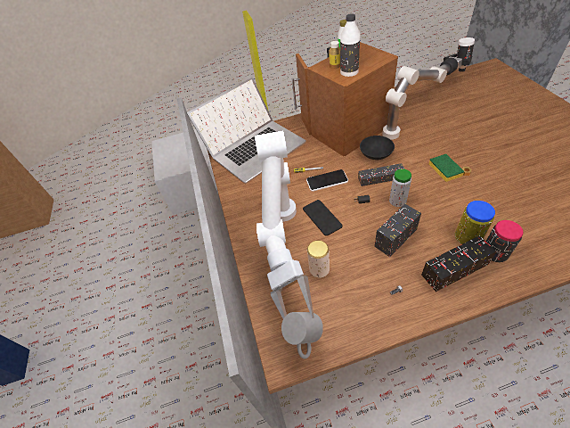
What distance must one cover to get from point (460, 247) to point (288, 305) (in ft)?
1.807

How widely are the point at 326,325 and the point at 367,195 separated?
0.515 meters

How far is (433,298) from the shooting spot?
1033 millimetres

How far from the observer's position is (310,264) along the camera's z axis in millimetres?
1081

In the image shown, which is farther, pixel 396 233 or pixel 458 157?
pixel 458 157

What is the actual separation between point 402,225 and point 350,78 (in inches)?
22.49

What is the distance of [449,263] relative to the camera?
1.017 meters

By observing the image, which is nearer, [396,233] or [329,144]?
[396,233]

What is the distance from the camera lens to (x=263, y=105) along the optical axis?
5.409 ft

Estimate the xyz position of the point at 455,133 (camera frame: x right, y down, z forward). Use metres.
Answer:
(0.732, -0.346, 1.493)

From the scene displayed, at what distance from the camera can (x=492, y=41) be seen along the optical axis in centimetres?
211.3

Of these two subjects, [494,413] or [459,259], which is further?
[494,413]

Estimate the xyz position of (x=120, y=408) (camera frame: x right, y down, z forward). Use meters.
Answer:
(-0.815, 0.965, 1.726)

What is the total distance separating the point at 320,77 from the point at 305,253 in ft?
2.190

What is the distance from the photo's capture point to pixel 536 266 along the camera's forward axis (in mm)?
1060

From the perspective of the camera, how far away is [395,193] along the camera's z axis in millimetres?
1220

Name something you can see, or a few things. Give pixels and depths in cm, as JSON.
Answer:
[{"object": "box", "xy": [458, 263], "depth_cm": 101.4}, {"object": "jar", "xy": [400, 187], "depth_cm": 118.9}, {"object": "laptop", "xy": [238, 128], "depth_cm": 160.0}]

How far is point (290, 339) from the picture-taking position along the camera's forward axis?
0.882 meters
